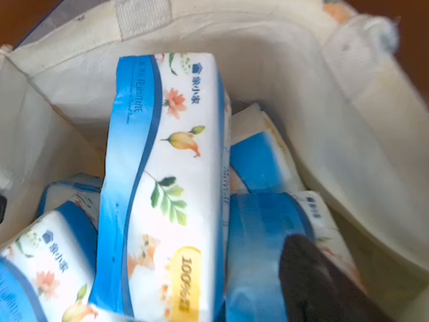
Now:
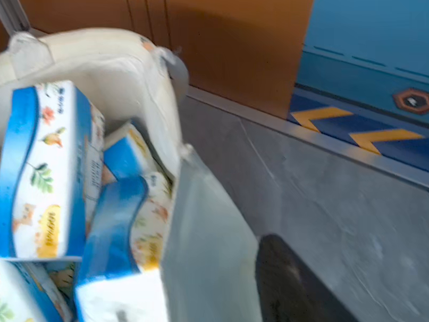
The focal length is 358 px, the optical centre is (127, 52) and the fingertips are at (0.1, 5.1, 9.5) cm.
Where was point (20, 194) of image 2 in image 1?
[137, 218]
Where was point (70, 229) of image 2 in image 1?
[215, 289]
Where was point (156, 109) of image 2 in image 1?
[346, 110]
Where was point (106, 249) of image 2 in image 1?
out of view
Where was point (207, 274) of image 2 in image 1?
out of view
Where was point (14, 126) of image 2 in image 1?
[124, 112]
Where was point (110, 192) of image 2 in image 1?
[246, 214]
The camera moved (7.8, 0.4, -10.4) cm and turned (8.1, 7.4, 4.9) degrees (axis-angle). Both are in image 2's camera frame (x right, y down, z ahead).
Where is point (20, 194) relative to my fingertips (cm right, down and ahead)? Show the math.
In image 1: (137, 218)
Lens distortion: small
Without the rotation = (137, 218) rotated by (-8.1, -7.4, -4.9) degrees = (107, 285)
Disparity in y = 285 − 194 = 91 px
Pixels from centre = 285 − 52 = 233 px
Depth = (focal length × move down − pixels from centre × move ahead) ÷ disparity = (358 × 0.4 − 233 × (-10.4)) ÷ 91 = (143.2 − (-2423.2)) ÷ 91 = 2566.4 ÷ 91 = 28.2 cm
Right of the camera ≈ -8.3 cm
Down from the camera ≈ 10.4 cm
From the fingertips = (right, down, depth) − fingertips = (-8.3, 10.4, 28.2) − (0.1, 5.1, 9.5) = (-8.4, 5.3, 18.7) cm
Between the fingers? no
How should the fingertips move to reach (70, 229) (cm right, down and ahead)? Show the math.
In image 1: (215, 289)
Lens distortion: small
Without the rotation = (215, 289) rotated by (-8.1, -7.4, -4.9) degrees = (198, 354)
Disparity in x = 198 − 70 = 128 px
Pixels from centre = 198 − 127 = 71 px
Depth = (focal length × move right − pixels from centre × move ahead) ÷ disparity = (358 × 7.8 − 71 × (-10.4)) ÷ 128 = (2792.4 − (-738.4)) ÷ 128 = 3530.8 ÷ 128 = 27.6 cm
Right of the camera ≈ -4.4 cm
Down from the camera ≈ 12.8 cm
From the fingertips = (right, down, depth) − fingertips = (-4.4, 12.8, 27.6) − (0.1, 5.1, 9.5) = (-4.5, 7.7, 18.1) cm
Between the fingers? no
